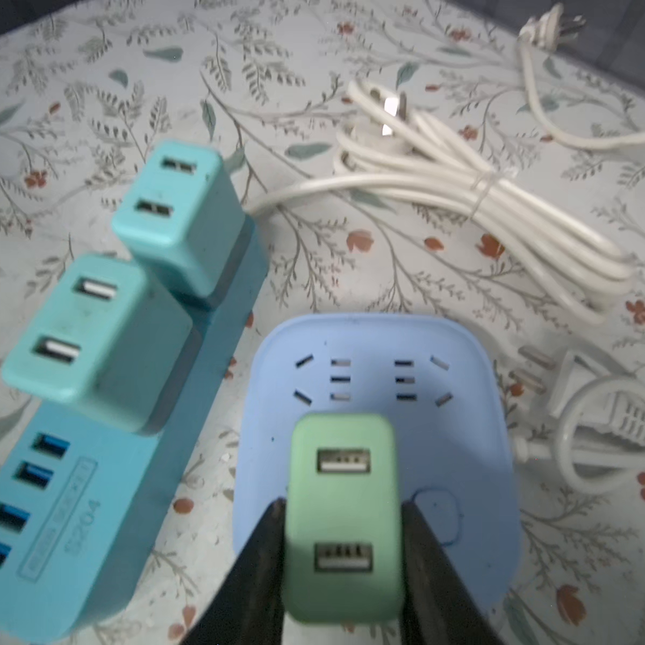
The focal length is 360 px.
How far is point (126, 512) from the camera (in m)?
0.120
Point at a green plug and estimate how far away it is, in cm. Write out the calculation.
Position in the image: (342, 565)
Edges: (286, 518), (400, 518)
Apparent size = 400 - 286 = 114 px
True size ≈ 2.5 cm
Depth = focal length · true size / apparent size = 360 · 2.5 / 114 = 7.9 cm
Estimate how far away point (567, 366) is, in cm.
16.2
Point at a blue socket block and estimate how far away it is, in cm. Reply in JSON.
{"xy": [177, 224], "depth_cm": 11.4}
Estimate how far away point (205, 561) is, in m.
0.140
